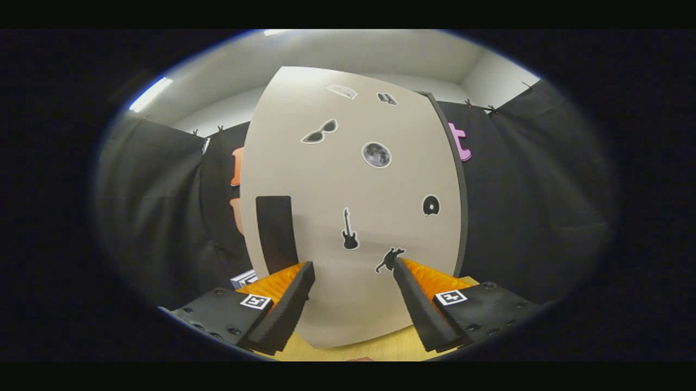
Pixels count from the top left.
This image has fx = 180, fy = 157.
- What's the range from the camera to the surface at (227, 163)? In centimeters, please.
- That's 102.2 centimeters.
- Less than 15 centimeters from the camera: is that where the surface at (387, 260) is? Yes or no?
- no
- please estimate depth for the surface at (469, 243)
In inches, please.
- I'd say 28.9 inches.
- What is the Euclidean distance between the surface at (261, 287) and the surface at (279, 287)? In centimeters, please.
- Somewhere around 1.4 centimeters.
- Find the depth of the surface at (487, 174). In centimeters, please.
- Maybe 73.5 centimeters.
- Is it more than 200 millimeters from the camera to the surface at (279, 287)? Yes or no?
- no
